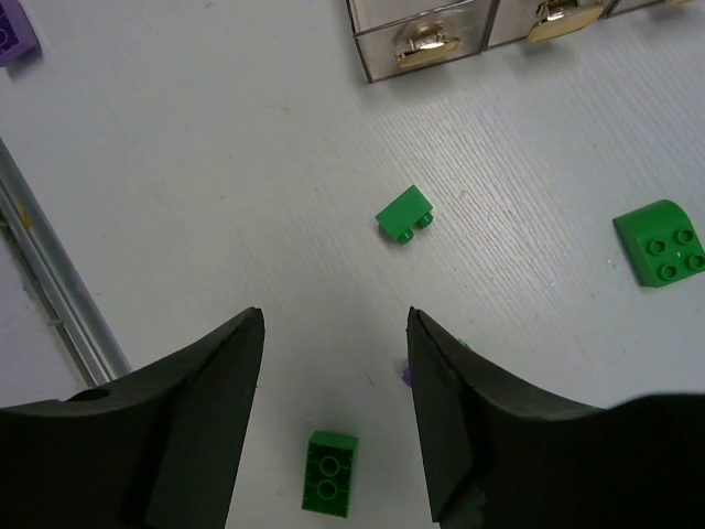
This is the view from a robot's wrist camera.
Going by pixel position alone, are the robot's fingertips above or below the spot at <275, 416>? The robot's fingertips appear above the spot at <275, 416> in the shot.
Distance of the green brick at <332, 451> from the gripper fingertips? The fingertips are 17.2 centimeters from the green brick at <332, 451>.
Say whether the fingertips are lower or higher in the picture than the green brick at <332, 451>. In the picture, the fingertips appear higher than the green brick at <332, 451>.
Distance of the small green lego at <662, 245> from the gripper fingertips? The fingertips are 22.0 centimeters from the small green lego at <662, 245>.
